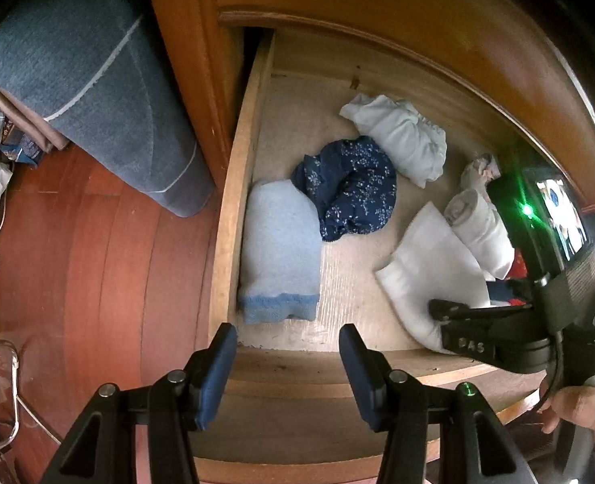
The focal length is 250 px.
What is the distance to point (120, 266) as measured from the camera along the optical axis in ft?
1.317

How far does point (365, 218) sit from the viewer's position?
17.8cm

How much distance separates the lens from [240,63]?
143 mm

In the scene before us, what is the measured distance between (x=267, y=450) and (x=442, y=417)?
0.066 meters

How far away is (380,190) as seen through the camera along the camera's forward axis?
18.6 cm

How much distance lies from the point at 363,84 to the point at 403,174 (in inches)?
4.38

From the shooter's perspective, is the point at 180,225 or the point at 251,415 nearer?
the point at 251,415

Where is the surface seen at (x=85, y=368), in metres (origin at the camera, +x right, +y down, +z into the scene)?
(-0.471, 0.272, 0.349)

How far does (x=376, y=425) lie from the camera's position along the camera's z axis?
0.061 m

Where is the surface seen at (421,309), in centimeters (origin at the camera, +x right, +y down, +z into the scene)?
(11.0, 5.8, 19.5)

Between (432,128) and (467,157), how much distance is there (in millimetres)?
86

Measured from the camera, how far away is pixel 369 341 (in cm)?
19.8

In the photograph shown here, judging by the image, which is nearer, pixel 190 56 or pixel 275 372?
pixel 190 56

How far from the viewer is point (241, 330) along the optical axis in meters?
0.184

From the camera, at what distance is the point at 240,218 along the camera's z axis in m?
0.140

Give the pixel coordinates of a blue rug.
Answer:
(90,88)

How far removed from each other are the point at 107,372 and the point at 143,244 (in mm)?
295

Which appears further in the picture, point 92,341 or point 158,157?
point 92,341

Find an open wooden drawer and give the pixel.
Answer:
[227,209]
